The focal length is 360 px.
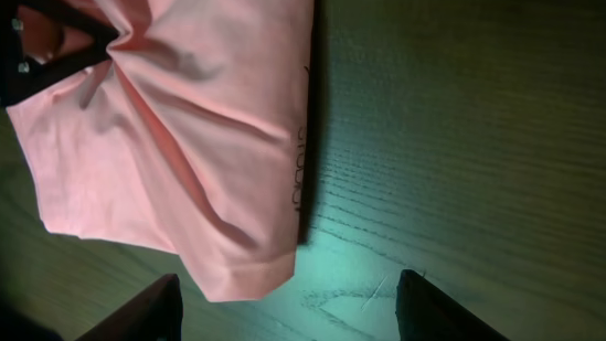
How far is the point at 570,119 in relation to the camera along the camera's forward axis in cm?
18.4

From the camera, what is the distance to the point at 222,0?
19.0 centimetres

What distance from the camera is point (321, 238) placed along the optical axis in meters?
0.240

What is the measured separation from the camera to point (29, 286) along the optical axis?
0.340 metres

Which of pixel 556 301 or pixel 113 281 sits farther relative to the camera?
pixel 113 281

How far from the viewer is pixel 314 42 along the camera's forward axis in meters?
0.205

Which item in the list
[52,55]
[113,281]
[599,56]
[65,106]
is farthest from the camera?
[113,281]

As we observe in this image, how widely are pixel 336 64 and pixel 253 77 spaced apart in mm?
49

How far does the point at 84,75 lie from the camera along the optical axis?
0.222m

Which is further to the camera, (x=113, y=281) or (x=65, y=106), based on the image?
(x=113, y=281)

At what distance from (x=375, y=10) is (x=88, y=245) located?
0.291m

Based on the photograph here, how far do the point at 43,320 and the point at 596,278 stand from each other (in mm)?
458

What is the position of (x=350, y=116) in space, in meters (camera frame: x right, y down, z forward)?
(0.028, -0.032, 0.212)

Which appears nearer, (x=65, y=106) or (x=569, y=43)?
(x=569, y=43)

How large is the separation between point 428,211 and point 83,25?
229 millimetres

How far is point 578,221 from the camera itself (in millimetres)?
196

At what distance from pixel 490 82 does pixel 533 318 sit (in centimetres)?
14.3

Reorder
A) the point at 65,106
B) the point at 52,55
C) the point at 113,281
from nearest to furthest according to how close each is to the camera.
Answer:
the point at 52,55
the point at 65,106
the point at 113,281

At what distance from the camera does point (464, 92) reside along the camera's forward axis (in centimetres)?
19.3

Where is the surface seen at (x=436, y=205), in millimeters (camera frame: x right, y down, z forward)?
(78, 21, 214)

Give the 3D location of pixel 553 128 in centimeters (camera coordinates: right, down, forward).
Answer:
(12.8, -2.1, 18.7)

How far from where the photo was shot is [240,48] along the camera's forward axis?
0.620 feet

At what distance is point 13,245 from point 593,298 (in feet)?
1.495
